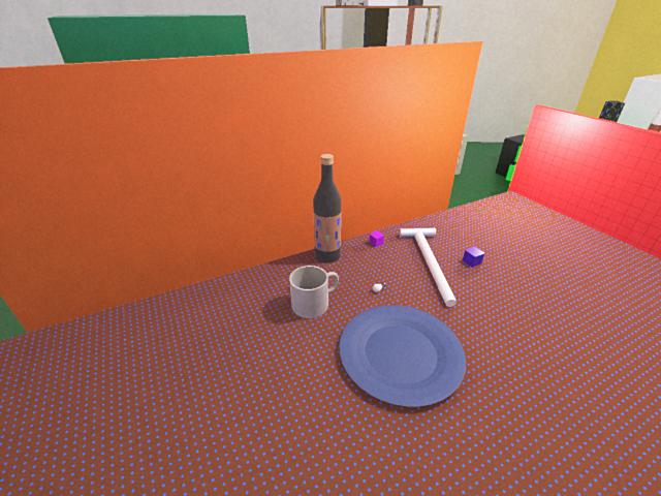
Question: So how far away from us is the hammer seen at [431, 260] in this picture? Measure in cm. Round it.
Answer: 97

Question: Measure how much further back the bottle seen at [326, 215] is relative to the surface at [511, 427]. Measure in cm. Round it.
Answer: 30

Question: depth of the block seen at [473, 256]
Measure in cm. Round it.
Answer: 97

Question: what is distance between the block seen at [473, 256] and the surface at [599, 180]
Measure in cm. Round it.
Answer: 53

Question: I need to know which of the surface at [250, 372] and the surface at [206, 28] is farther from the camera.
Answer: surface at [206, 28]

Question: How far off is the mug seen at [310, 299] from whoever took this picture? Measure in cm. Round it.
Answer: 79

